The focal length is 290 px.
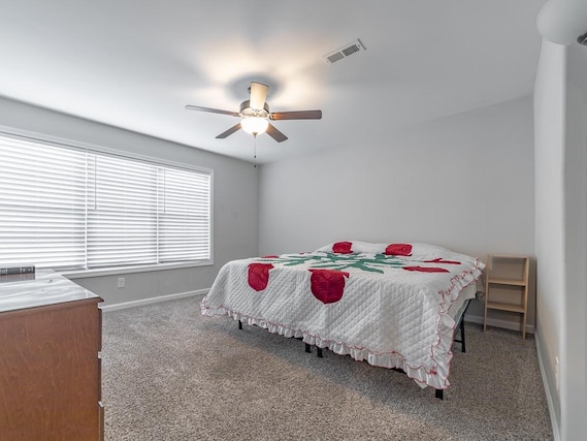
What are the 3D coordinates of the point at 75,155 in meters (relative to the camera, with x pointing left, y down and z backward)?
(2.58, -0.77, -3.37)

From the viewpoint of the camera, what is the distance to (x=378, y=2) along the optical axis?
1742 mm

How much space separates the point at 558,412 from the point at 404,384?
75cm

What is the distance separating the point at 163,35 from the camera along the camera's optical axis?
1977 millimetres

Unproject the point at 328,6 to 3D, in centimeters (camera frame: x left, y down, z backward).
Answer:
(-21, -127, -177)

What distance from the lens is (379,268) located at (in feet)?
8.02

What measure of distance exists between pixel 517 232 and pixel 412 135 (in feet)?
5.19

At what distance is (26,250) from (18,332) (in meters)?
2.88

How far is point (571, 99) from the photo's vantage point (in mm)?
1300

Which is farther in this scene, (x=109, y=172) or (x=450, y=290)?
(x=109, y=172)

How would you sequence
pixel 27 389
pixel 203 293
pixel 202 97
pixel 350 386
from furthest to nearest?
pixel 203 293 → pixel 202 97 → pixel 350 386 → pixel 27 389

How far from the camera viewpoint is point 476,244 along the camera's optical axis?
3.29 meters

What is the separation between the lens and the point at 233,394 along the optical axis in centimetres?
179

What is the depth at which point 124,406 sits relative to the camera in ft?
5.41

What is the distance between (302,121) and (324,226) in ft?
5.64

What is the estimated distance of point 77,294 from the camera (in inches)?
42.0

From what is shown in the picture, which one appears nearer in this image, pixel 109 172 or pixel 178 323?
pixel 178 323

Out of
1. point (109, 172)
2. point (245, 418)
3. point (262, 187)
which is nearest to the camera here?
point (245, 418)

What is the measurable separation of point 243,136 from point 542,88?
10.1 feet

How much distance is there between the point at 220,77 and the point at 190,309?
2.73 m

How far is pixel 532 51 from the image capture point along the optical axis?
2.26 m

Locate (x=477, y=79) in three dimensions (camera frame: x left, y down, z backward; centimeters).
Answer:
(-161, -124, -266)

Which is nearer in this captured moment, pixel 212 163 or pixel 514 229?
pixel 514 229
